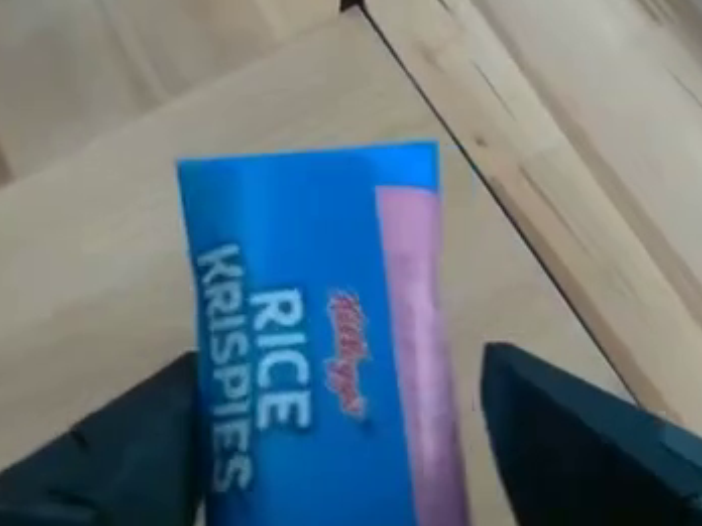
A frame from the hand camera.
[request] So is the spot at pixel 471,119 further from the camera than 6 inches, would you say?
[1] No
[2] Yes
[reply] 2
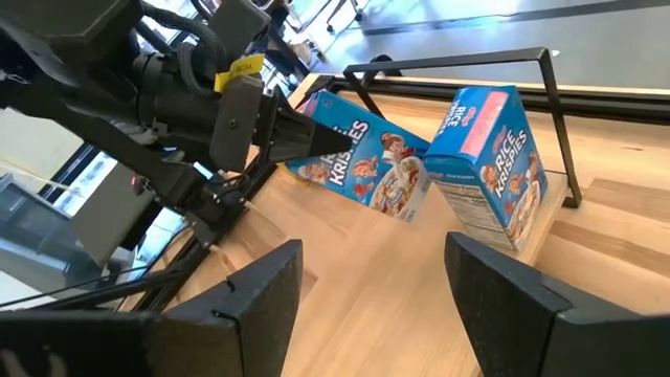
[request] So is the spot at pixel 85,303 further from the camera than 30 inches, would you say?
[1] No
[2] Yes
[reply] 1
